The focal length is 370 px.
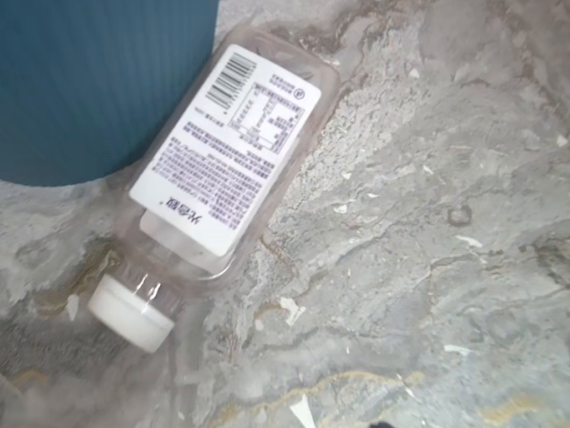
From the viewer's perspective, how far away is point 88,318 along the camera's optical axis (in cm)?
17.8

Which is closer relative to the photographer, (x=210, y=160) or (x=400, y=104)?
(x=210, y=160)

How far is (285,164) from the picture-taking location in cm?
18.0

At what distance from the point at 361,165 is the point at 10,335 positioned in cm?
21.5

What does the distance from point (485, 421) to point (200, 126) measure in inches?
7.55

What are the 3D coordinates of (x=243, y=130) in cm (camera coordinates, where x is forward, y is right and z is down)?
(18.3, -2.1, -3.7)

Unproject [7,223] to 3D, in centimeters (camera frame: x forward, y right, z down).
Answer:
(18.2, -15.8, 0.5)

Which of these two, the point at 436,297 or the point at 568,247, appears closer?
the point at 436,297

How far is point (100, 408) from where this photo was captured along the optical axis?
16.8 cm

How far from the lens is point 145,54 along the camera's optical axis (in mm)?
140

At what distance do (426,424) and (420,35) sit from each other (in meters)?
0.210

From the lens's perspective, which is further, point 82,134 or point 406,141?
point 406,141

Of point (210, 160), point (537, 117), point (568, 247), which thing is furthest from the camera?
point (537, 117)

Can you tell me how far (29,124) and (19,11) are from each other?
2.21 inches

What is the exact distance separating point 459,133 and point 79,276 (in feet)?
0.756

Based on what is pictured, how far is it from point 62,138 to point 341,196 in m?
0.151

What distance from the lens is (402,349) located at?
0.210 m

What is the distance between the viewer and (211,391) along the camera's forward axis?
0.183 meters

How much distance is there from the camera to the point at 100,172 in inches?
7.56

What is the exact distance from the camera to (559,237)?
24.6 cm

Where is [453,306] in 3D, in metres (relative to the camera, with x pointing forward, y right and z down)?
(0.223, 0.082, 0.046)

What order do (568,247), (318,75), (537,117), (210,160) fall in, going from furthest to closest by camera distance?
(537,117), (568,247), (318,75), (210,160)

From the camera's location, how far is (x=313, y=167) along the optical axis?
0.230 metres
